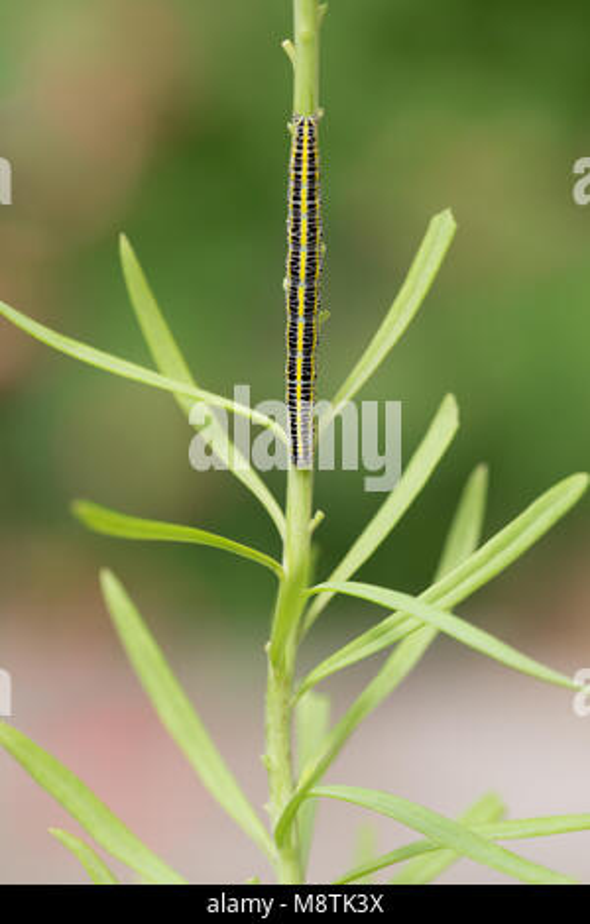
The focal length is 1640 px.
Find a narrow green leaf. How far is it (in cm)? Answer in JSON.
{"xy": [392, 663], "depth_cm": 23.2}
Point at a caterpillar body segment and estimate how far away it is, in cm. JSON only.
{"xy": [301, 284], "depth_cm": 19.1}
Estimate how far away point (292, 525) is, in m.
0.204
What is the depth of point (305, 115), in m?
0.186
